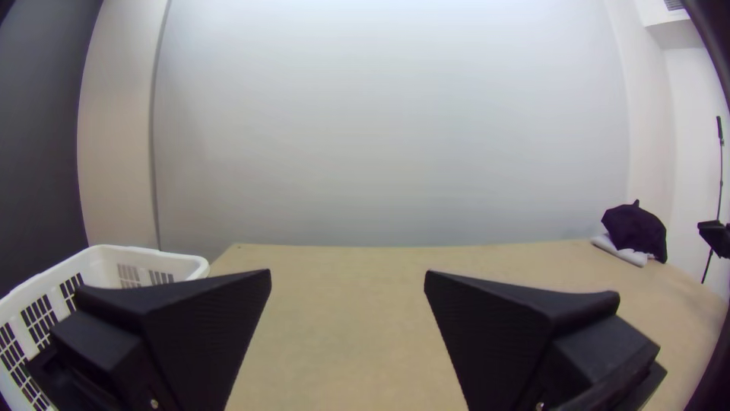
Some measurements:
Prompt: the spot at (316, 132) further than 350 mm from cam
Response: Yes

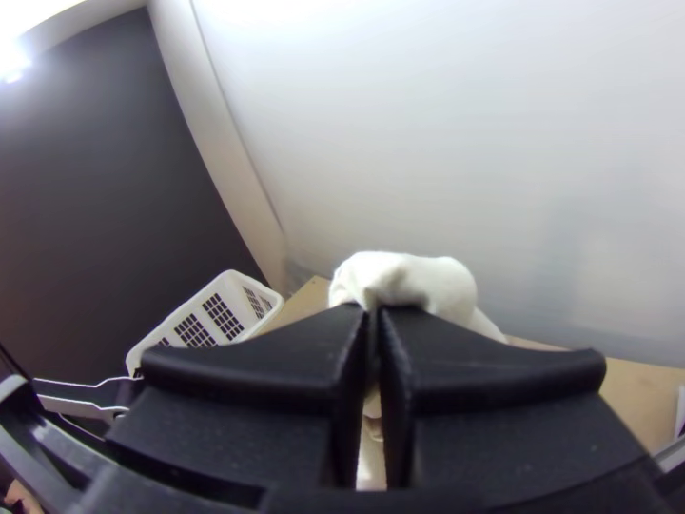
Prompt: the spot at (579, 441) further than 50 mm from cam
Response: No

